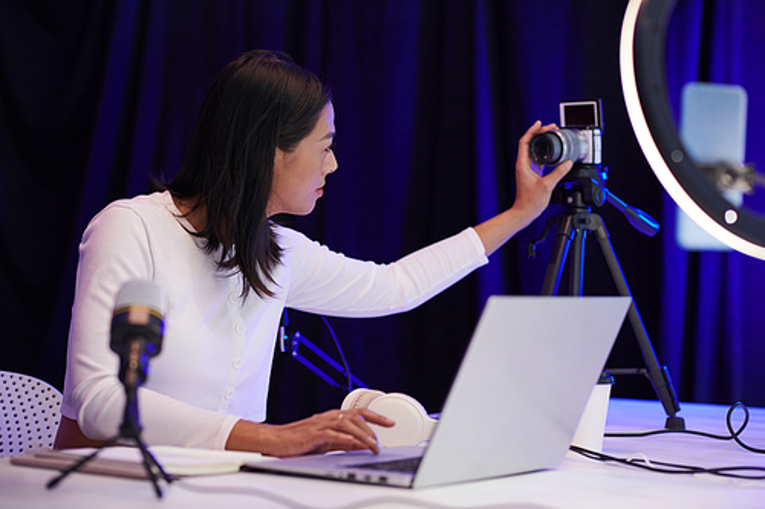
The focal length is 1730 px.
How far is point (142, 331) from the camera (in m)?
2.182
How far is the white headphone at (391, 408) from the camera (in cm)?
287.1
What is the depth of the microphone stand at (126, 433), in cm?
218.5
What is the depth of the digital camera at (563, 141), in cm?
321.5
